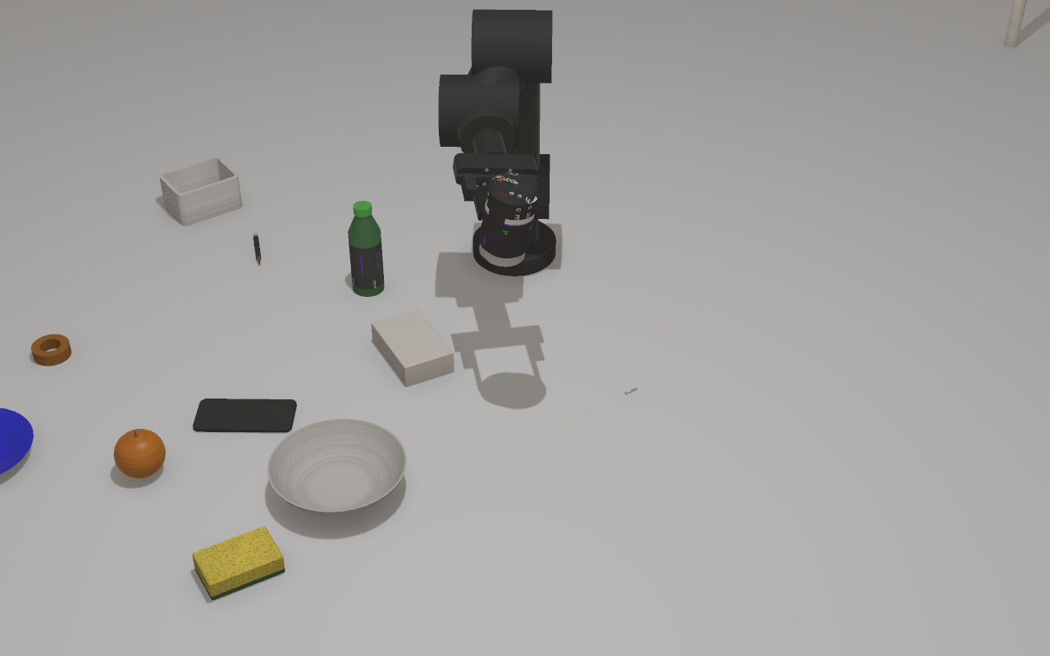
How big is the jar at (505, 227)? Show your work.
Real span ≈ 13.2 cm
Endpoints: (498, 266), (517, 173)
Span in the image = sqrt((517 - 498)^2 + (266 - 173)^2) = 95 px
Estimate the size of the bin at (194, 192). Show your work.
Real span ≈ 13.7 cm
Endpoints: (164, 202), (238, 179)
Span in the image = sqrt((238 - 164)^2 + (202 - 179)^2) = 77 px
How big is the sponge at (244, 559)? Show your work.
Real span ≈ 10.6 cm
Endpoints: (199, 578), (277, 547)
Span in the image = sqrt((277 - 199)^2 + (578 - 547)^2) = 84 px
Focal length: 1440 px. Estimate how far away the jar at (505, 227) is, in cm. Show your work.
Depth = focal length * real span / span in the image = 1440 * 13.2 / 95 = 200.1 cm
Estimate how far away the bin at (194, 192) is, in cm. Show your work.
Depth = focal length * real span / span in the image = 1440 * 13.7 / 77 = 256.2 cm
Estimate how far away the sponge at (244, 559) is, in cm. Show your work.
Depth = focal length * real span / span in the image = 1440 * 10.6 / 84 = 181.7 cm
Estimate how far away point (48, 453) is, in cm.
207.4
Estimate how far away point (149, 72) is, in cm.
304.5
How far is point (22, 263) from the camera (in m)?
2.465
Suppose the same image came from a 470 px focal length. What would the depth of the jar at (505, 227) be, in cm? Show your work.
Depth = focal length * real span / span in the image = 470 * 13.2 / 95 = 65.3 cm
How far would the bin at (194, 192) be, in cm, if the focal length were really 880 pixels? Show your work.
Depth = focal length * real span / span in the image = 880 * 13.7 / 77 = 156.6 cm
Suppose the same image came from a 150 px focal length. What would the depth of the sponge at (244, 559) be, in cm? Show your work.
Depth = focal length * real span / span in the image = 150 * 10.6 / 84 = 18.9 cm
